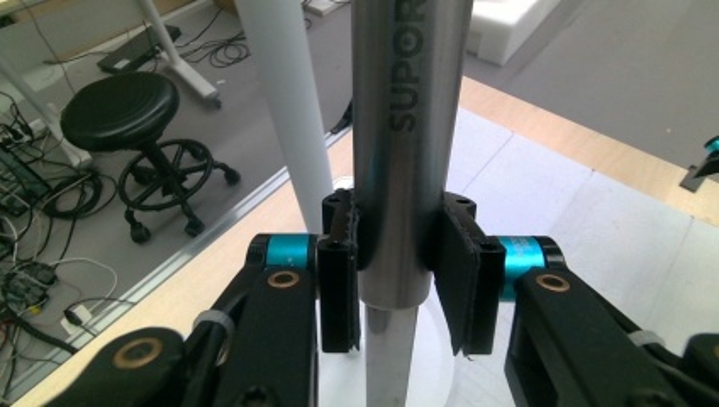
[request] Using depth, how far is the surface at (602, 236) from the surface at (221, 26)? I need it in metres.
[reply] 2.40
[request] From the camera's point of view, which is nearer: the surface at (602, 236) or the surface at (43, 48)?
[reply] surface at (602, 236)
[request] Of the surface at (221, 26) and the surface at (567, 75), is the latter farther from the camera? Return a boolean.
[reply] False
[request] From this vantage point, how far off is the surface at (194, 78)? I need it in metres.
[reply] 1.76
